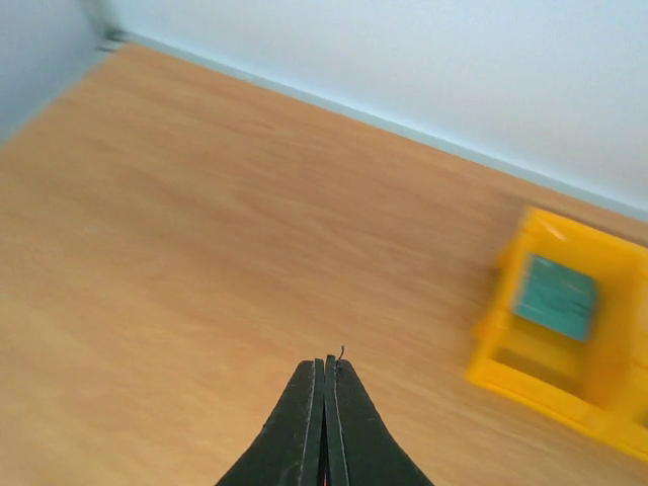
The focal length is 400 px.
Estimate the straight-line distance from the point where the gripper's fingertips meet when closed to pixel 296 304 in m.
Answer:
0.331

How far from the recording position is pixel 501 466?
35.0cm

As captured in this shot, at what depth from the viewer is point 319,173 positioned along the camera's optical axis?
0.516 m

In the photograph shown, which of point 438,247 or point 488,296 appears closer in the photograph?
point 488,296

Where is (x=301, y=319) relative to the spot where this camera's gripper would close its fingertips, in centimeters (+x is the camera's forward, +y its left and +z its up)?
(31.9, 2.1, -4.9)

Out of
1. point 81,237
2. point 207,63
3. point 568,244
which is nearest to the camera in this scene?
point 568,244

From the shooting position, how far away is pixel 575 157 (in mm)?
499

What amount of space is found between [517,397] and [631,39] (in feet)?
1.163

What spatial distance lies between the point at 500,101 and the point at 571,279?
8.88 inches

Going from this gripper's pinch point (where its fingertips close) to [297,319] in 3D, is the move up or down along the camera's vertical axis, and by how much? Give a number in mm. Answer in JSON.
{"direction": "down", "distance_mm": 49}

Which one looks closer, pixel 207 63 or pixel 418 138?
pixel 418 138

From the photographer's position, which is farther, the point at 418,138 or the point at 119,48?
the point at 119,48

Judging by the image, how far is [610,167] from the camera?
488 millimetres

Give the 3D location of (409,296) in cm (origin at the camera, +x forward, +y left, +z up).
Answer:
(43.2, -9.6, -6.1)

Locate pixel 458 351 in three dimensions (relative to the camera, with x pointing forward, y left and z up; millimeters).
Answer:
(402, -139, -113)

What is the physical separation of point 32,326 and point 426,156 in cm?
50.0

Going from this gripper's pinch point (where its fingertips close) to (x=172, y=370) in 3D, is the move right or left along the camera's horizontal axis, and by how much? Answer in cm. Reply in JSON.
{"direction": "left", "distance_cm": 14.5}

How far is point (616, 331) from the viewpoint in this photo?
14.32 inches

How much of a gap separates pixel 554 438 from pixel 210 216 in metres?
0.423

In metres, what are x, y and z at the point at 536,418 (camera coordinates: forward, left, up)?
(0.371, -0.203, -0.168)

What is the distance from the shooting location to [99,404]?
367 mm

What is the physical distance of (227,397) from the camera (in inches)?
14.72

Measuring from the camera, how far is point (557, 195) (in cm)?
50.9

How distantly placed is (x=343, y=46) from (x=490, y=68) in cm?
18.5

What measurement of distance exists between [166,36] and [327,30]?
0.303 metres

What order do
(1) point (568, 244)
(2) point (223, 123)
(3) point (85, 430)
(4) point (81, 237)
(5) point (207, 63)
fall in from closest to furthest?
(3) point (85, 430) < (1) point (568, 244) < (4) point (81, 237) < (2) point (223, 123) < (5) point (207, 63)

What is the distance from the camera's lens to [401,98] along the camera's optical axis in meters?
0.542
